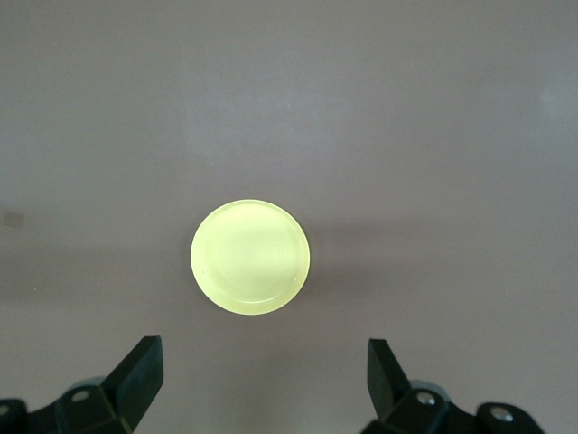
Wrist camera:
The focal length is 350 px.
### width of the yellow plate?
I'd estimate 187 mm.

